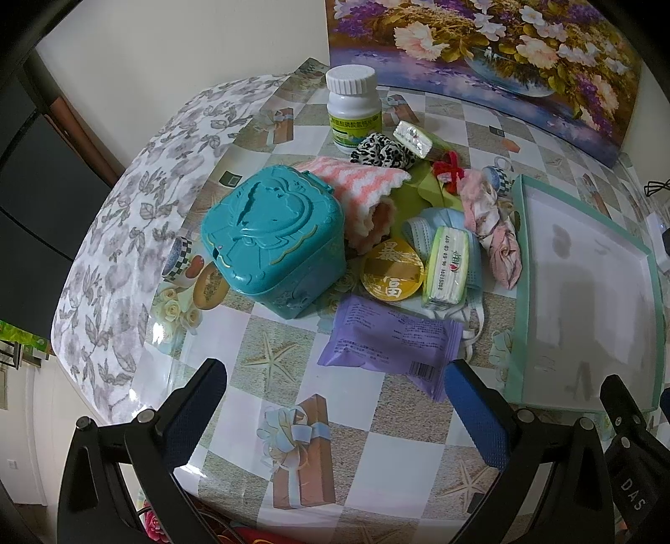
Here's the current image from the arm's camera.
[request] For my lab report, what is the width of the yellow disc at (394, 270), in cm? Tell me briefly.
[reply] Just about 5.3 centimetres.
[request] Work out how far the black-and-white scrunchie at (377, 150) is from the yellow disc at (394, 270). Measure in cm. Tell me briefly.
[reply] Best guess: 12.6 centimetres.
[request] how far apart the teal case at (273, 237) and the white-lidded jar at (354, 104)
Measure in cm. Tell me briefly.
[reply] Estimated: 17.2 centimetres.
